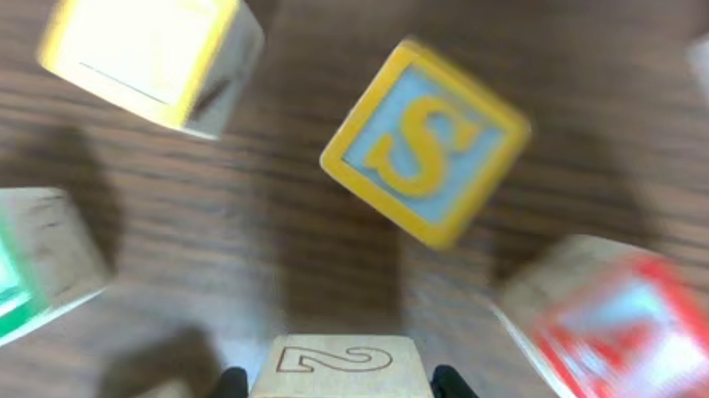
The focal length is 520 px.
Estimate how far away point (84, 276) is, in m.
0.13
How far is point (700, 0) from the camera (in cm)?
12.5
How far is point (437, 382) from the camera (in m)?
0.09
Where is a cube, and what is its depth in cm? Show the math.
Position in the image: (429, 142)
Edge pixels: (380, 210), (472, 79)
Size in the image = sqrt((472 - 380)**2 + (210 - 79)**2) = 160 px
Real size ~ 3.1 cm
Depth = focal length * real size / size in the image = 520 * 3.1 / 160 = 10.1 cm
